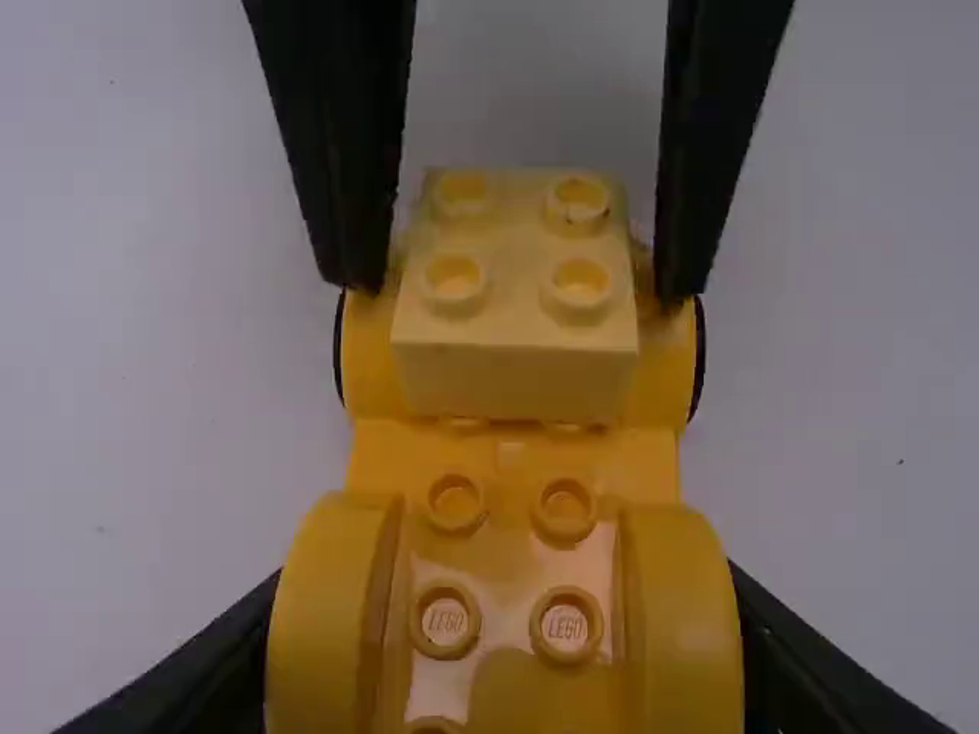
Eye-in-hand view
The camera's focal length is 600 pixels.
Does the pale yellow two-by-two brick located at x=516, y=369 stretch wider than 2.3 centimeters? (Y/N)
Y
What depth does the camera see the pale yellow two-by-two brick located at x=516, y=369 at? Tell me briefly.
8.5 centimeters.
